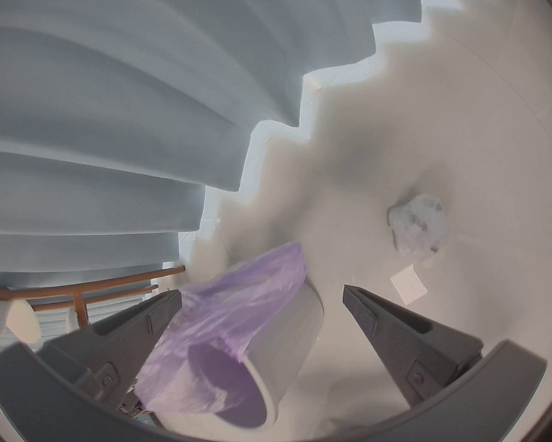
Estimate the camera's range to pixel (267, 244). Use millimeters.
around 428 mm
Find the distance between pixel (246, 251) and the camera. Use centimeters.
around 47 cm
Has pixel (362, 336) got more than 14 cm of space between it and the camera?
yes
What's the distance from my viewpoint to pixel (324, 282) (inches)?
around 14 in
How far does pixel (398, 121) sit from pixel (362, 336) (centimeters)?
around 42 cm
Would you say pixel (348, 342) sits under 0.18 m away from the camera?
no
